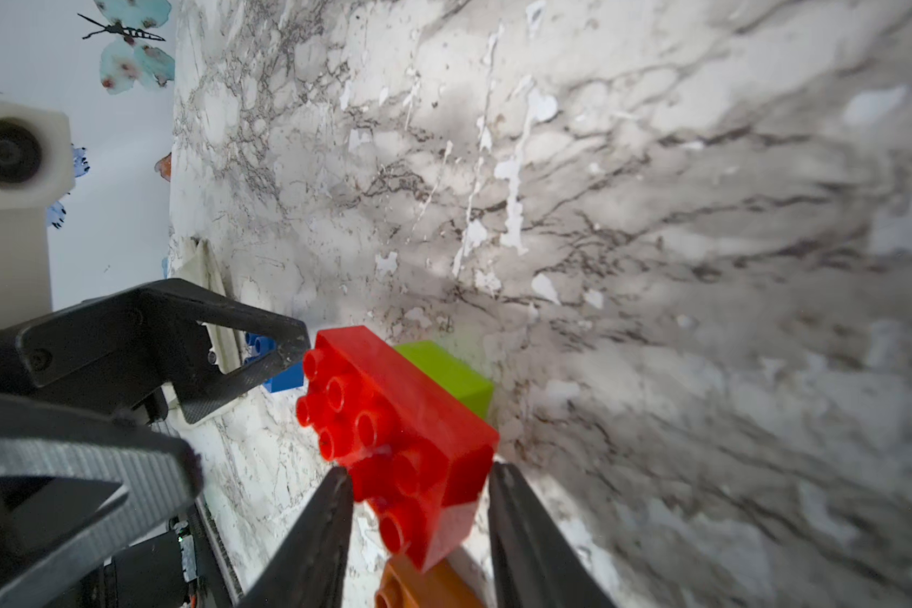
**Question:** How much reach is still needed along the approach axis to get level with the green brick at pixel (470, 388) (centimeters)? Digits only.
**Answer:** 2.3

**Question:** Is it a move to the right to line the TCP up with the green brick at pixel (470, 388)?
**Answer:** yes

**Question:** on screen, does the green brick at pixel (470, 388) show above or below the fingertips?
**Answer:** above

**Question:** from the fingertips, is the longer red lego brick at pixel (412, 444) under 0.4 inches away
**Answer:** no

